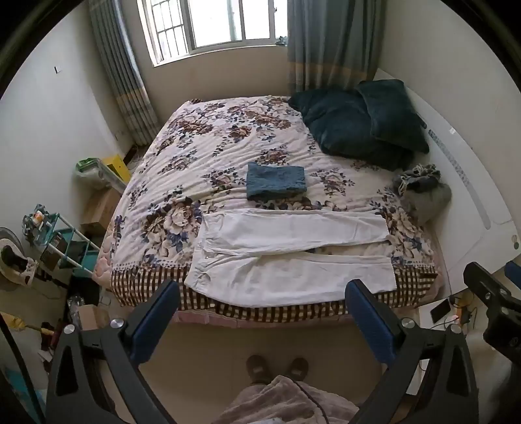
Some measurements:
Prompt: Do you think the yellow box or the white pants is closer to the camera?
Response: The white pants.

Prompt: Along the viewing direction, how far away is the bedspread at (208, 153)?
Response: 1.142m.

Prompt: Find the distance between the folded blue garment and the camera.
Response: 0.939m.

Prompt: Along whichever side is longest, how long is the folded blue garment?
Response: 0.290m.

